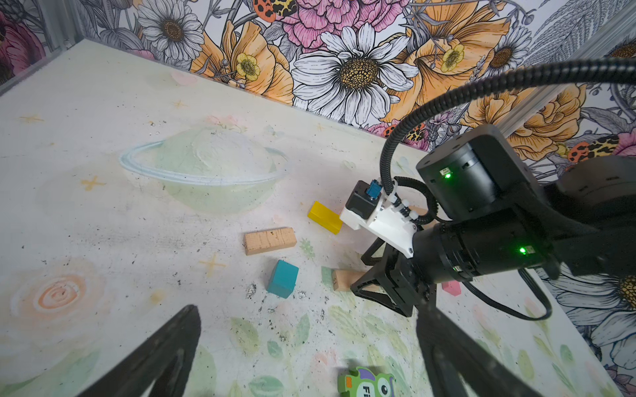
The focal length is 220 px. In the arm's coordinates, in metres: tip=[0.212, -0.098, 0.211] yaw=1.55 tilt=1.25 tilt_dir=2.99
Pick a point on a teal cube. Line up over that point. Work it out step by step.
Teal cube: pixel (281, 286)
Going straight down, the gripper lands at: (233, 379)
Gap right in the picture ~ 0.035 m
Gap up in the picture ~ 0.084 m
Picture right, in the arm's axes = (cos(yaw), sin(yaw)) = (cos(1.55), sin(1.55)) = (0.021, 1.000)
Picture up, in the arm's axes = (-sin(yaw), cos(yaw)) = (-1.000, 0.021)
Move = gap right * picture right + gap up * picture up = 0.035 * (0.021, 1.000) + 0.084 * (-1.000, 0.021) = (-0.083, 0.037) m
New position = tip + move = (0.212, -0.098) + (-0.083, 0.037) = (0.129, -0.061) m
Distance to move = sqrt((-0.083)**2 + 0.037**2) = 0.091 m
Lined up to begin with (within 0.02 m)? 0.091 >= 0.02, so no
